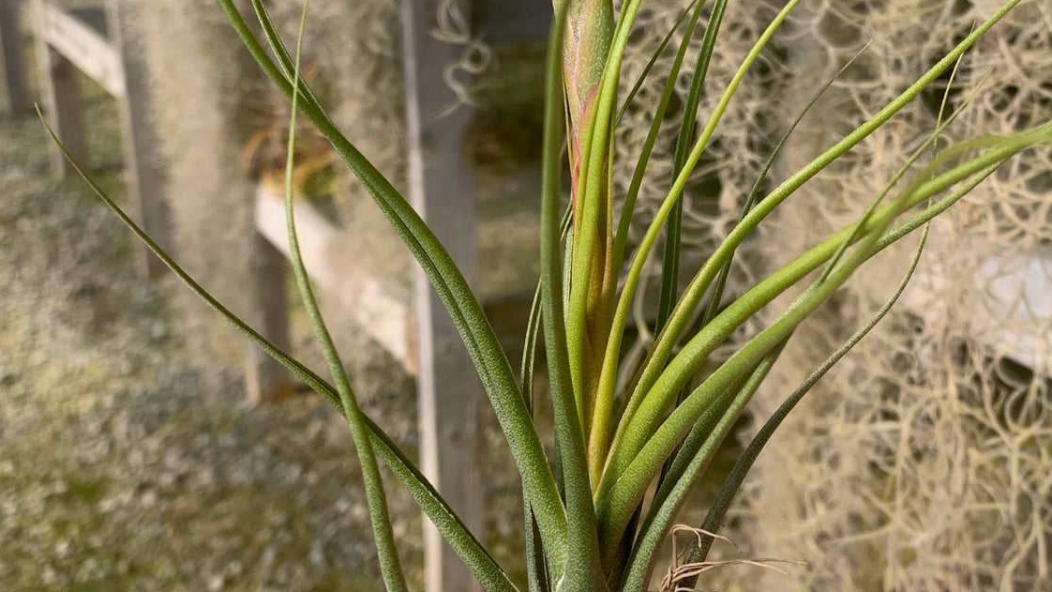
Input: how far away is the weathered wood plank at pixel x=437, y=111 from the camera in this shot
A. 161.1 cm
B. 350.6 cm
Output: A. 161.1 cm
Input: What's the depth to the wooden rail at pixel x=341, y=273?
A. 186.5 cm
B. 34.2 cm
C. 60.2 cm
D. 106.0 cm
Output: A. 186.5 cm
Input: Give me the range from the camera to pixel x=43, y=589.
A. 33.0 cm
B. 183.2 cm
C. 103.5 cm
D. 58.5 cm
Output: B. 183.2 cm
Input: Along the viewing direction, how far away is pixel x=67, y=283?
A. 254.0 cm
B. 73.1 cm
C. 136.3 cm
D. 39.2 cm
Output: A. 254.0 cm
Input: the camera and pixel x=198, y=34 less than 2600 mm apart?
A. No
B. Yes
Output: B. Yes
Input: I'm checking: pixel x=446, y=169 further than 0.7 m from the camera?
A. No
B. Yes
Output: B. Yes
